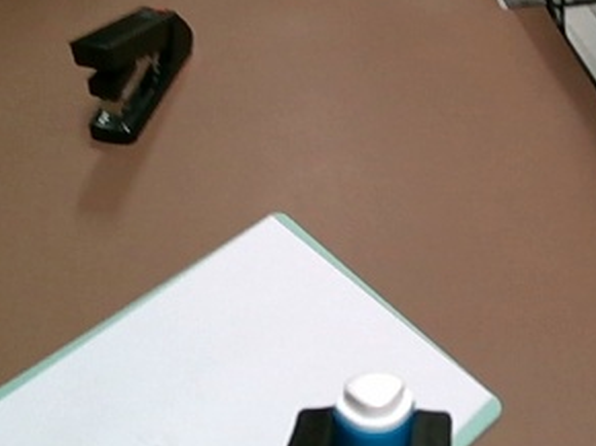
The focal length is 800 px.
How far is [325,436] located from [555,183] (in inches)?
19.69

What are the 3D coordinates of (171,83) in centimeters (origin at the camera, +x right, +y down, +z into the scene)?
(-10.7, -12.2, 71.0)

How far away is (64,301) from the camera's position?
1.848 feet

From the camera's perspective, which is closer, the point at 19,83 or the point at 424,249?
the point at 424,249

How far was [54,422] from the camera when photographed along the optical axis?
19.80 inches

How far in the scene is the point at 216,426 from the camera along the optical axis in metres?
0.492

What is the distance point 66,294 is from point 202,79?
23.7cm

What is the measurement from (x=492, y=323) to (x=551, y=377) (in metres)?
0.053

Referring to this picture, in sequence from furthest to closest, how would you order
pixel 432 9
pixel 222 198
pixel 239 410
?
pixel 432 9, pixel 222 198, pixel 239 410

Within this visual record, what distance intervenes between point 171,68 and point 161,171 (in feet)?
0.376

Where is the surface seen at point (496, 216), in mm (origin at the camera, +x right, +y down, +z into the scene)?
(149, -4, 586)

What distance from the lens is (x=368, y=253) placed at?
0.570 metres

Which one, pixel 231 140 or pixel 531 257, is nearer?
pixel 531 257

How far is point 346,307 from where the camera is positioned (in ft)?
1.773

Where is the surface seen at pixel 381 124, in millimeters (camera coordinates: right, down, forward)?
(70, -82, 659)

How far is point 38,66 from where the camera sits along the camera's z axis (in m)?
0.736

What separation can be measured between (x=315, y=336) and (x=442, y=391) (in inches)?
3.56

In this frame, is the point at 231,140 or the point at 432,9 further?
the point at 432,9

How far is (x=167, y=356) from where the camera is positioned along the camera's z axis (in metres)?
0.526

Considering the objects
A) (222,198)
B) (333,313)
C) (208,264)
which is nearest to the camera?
(333,313)

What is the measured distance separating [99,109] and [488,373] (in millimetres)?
391

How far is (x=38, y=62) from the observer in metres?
0.740

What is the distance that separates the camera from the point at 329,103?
0.681 metres
